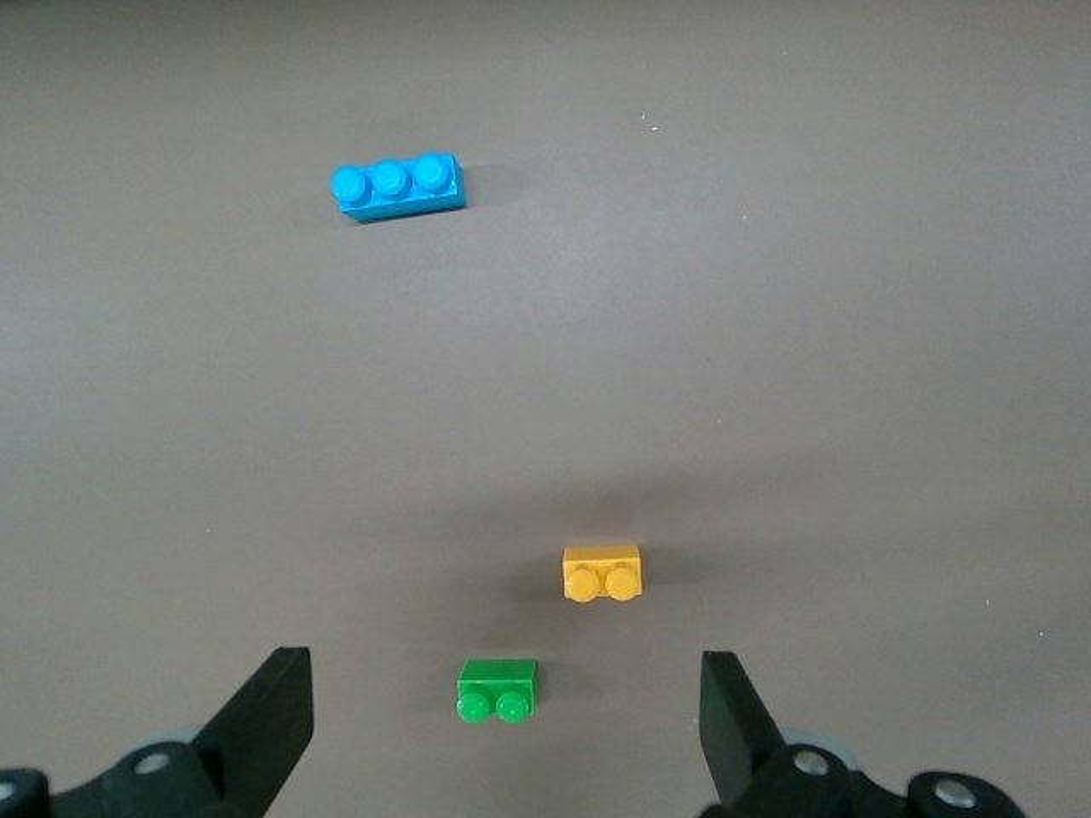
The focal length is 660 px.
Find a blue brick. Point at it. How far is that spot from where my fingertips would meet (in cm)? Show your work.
Where the fingertips would meet: at (509, 666), depth ~ 16.4 cm
Blue brick: at (387, 188), depth ~ 49.2 cm
Ahead = object depth - fingertip depth = 49.2 - 16.4 = 32.8 cm
Right of the fingertips ~ -11.1 cm
Down from the fingertips ~ -23.3 cm
Total distance = sqrt(ahead**2 + right**2 + down**2) = sqrt(32.8**2 + (-11.1)**2 + (-23.3)**2) = 41.7 cm
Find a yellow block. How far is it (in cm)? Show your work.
Pixel: (597, 570)
Edges: (565, 576), (640, 572)
Span in pixels = sqrt((640 - 565)**2 + (576 - 572)**2) = 75 px
Actual span ~ 6.0 cm
Depth = focal length * actual span / span in pixels = 660 * 6.0 / 75 = 52.8 cm
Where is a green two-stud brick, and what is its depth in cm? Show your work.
Pixel: (495, 685)
Edges: (459, 691), (536, 691)
Span in pixels = 536 - 459 = 77 px
Actual span ~ 6.3 cm
Depth = focal length * actual span / span in pixels = 660 * 6.3 / 77 = 54.0 cm
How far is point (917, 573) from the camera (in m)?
0.560
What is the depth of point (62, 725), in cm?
61.5
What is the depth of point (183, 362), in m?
0.564
